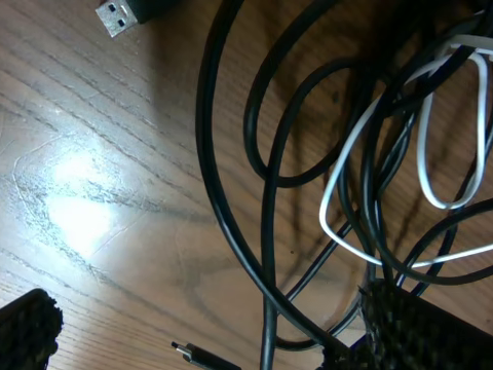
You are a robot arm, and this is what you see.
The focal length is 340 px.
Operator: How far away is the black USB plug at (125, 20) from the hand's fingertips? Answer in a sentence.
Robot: The black USB plug at (125, 20) is located 0.112 m from the end effector's fingertips.
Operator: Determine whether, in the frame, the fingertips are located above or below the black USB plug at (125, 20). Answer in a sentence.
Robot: The fingertips appear below the black USB plug at (125, 20) in the frame.
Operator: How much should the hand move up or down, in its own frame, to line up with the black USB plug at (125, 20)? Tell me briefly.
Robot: Move the gripper 0.073 m up.
